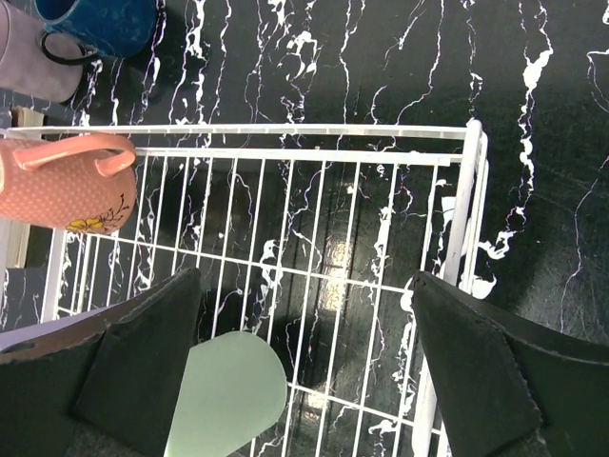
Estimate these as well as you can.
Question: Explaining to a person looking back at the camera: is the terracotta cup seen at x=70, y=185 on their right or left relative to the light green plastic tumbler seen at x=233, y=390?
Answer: Right

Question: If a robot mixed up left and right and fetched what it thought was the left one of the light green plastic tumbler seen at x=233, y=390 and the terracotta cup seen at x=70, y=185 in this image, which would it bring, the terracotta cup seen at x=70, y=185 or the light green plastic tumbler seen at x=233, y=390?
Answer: The light green plastic tumbler

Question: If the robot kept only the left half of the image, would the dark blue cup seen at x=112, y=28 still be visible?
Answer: Yes

